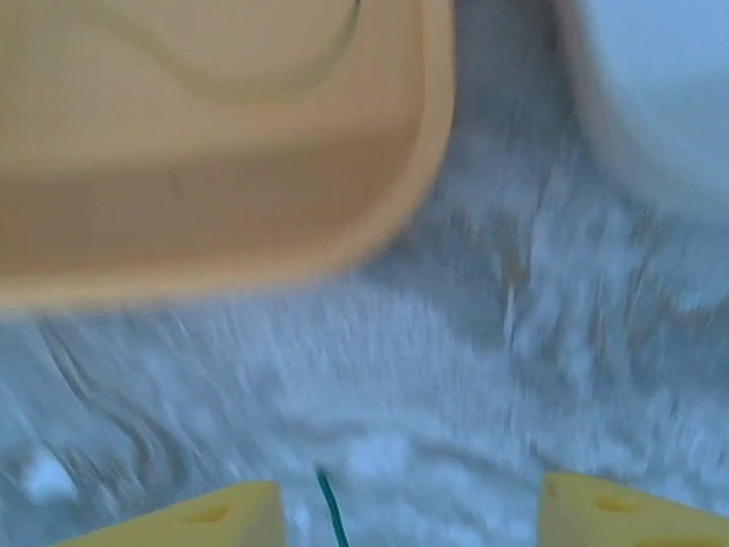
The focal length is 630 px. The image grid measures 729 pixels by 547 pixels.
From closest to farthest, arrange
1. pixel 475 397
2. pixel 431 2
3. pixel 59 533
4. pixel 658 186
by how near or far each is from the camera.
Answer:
pixel 431 2, pixel 658 186, pixel 475 397, pixel 59 533

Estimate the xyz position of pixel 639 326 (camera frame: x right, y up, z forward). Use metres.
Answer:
(0.097, -0.019, 0.218)

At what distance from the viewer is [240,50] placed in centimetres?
25.1

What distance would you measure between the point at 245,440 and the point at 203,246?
0.249 feet

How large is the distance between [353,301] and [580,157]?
0.10 meters

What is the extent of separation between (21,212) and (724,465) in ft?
0.93

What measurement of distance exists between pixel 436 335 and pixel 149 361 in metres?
0.11

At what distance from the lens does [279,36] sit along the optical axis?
24.8cm

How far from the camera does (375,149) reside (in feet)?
0.78

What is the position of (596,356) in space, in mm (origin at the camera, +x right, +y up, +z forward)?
(83, -30, 220)

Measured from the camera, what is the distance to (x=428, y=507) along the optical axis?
0.744ft

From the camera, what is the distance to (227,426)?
0.24 metres

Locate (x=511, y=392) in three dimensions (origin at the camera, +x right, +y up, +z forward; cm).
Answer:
(5.3, -4.3, 22.5)

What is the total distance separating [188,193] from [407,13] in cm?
10.9

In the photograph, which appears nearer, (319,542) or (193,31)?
(319,542)

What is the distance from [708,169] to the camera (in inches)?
5.75

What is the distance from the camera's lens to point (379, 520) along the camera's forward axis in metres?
0.23

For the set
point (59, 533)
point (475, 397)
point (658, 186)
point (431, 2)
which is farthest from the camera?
point (59, 533)

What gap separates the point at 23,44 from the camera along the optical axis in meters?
0.27

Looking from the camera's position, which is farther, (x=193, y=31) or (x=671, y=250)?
(x=193, y=31)

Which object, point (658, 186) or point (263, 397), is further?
point (263, 397)

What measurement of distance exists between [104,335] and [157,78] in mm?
105

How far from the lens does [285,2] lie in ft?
0.82
